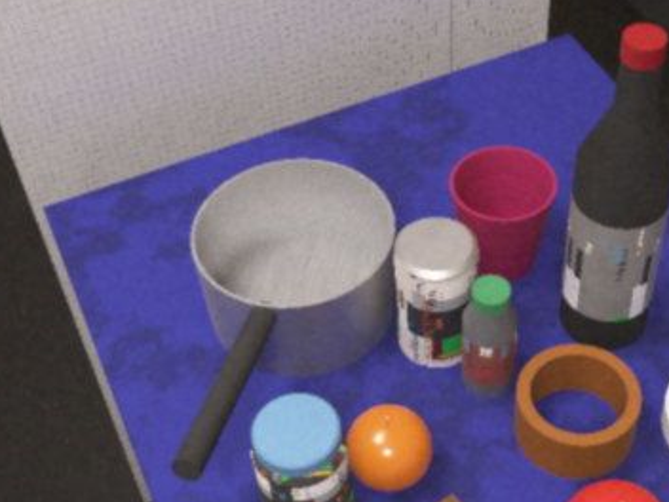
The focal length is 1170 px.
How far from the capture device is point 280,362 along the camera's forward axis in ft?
3.201

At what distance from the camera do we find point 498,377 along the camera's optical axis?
3.086ft

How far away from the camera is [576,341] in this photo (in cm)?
99.0

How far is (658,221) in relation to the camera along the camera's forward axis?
0.877m

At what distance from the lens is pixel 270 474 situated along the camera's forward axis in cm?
78.1

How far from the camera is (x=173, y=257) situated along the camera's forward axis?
1093mm

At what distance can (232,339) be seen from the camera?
3.230ft

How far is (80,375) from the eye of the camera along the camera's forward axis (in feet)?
6.010

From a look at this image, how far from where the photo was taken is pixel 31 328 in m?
1.905

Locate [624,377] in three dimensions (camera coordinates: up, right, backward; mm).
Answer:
(-99, 227, -904)
